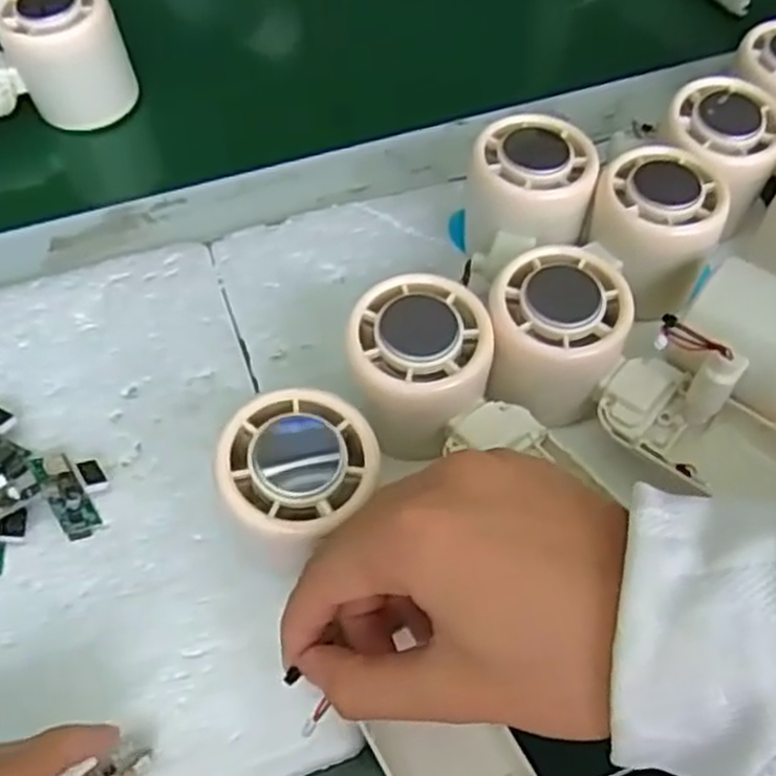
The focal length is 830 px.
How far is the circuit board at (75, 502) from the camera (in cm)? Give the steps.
Edge pixels: (46, 455), (88, 537)
Actual size ≈ 3.6 cm
Size in pixels = √((88 - 46)² + (537 - 455)²) = 92 px
Depth = focal length × actual size / size in pixels = 830 × 3.6 / 92 = 32.5 cm
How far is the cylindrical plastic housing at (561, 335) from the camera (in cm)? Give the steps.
Edge pixels: (559, 244), (559, 426)
Actual size ≈ 7.3 cm
Size in pixels = 426 - 244 = 182 px
Depth = focal length × actual size / size in pixels = 830 × 7.3 / 182 = 33.3 cm
